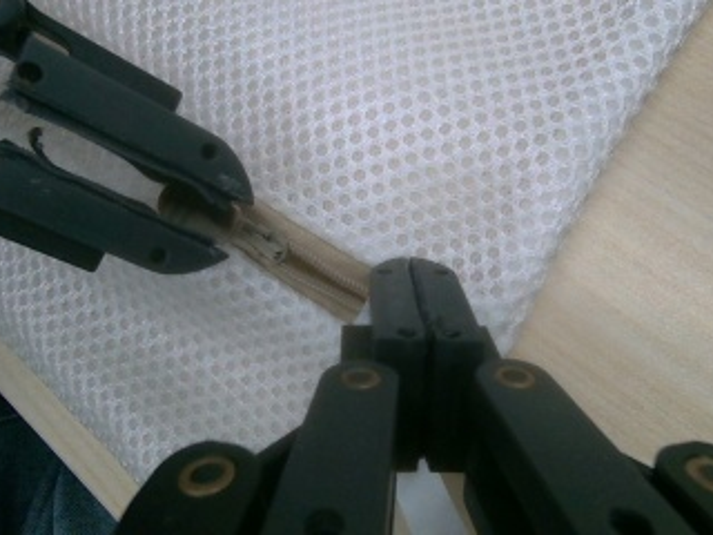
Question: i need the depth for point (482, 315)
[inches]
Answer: 4.0 in

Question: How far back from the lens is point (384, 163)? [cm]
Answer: 11.3 cm

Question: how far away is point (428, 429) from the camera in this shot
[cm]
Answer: 7.0 cm

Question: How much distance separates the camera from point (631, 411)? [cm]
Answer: 10.2 cm

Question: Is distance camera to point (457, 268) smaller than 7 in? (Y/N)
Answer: Y

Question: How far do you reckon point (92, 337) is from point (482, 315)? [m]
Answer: 0.095 m

